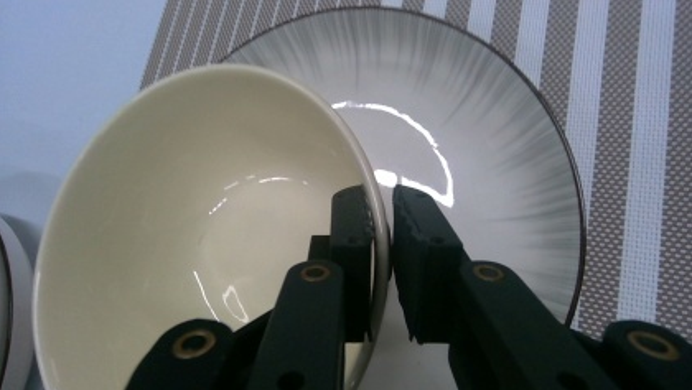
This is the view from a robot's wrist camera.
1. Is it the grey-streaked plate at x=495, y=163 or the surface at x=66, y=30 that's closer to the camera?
grey-streaked plate at x=495, y=163
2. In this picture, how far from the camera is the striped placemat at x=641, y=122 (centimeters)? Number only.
13.7
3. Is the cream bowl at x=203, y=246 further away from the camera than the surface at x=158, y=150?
yes
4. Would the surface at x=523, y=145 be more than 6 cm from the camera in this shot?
yes
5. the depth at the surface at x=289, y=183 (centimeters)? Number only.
15.8
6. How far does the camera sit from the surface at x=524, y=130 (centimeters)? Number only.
12.8
